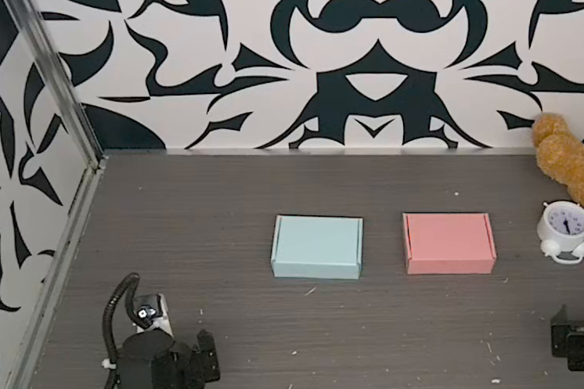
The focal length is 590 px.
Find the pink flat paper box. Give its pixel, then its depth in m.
(434, 244), 1.048 m
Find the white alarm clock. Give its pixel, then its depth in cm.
(564, 226), 109.3 cm
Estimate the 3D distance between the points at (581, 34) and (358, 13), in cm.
40.8
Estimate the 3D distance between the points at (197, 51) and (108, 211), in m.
0.370
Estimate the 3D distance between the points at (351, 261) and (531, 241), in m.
0.344
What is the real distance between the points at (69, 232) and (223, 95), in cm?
40.8
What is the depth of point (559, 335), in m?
0.809
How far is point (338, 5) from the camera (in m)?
1.020
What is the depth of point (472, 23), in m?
1.068
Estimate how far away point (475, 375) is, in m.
0.927
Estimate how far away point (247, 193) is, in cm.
120.0
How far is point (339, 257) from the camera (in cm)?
101.7
